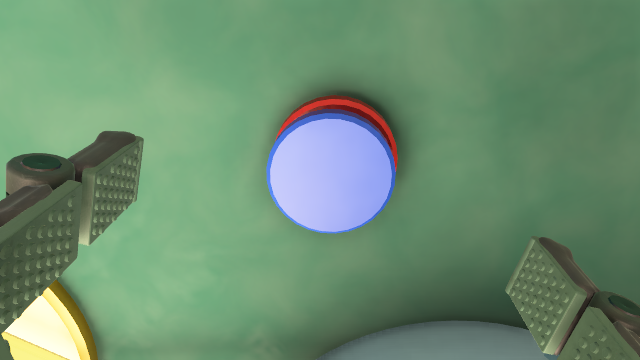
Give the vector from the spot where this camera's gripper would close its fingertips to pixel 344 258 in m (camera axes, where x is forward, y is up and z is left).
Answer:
(0.089, -0.029, -0.008)

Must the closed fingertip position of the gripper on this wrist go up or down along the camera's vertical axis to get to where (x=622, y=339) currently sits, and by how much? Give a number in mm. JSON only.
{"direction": "down", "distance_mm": 27}

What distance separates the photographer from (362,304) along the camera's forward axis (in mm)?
272

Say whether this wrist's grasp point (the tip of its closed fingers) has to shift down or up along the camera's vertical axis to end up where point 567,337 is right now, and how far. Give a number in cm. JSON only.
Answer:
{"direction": "down", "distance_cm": 3.5}

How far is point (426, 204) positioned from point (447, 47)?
0.257ft

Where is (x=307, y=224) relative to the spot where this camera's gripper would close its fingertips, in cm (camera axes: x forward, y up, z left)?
(6.0, -0.8, 1.1)

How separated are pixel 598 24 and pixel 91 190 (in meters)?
0.214

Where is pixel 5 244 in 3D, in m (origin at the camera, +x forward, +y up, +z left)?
(0.098, -0.013, 0.064)

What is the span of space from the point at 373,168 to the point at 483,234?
0.077m

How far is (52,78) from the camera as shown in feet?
0.751

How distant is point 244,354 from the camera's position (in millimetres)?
288

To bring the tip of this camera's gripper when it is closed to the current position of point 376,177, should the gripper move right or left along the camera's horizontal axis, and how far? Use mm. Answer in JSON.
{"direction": "right", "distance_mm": 21}

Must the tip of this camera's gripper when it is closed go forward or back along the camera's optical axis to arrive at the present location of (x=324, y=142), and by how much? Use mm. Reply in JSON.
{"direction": "forward", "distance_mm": 44}

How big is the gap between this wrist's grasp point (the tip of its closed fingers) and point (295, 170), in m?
0.055

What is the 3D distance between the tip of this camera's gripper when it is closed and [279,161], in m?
0.057

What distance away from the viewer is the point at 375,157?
217 millimetres

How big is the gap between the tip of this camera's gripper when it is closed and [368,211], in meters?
0.059

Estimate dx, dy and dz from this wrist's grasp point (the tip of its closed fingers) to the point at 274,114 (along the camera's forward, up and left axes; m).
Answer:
(0.060, 0.045, 0.027)

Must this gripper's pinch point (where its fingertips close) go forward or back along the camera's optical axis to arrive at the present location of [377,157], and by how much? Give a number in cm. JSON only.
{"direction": "forward", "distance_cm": 4.6}

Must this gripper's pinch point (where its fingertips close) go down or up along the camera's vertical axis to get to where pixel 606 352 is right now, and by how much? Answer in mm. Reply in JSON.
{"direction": "down", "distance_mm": 31}
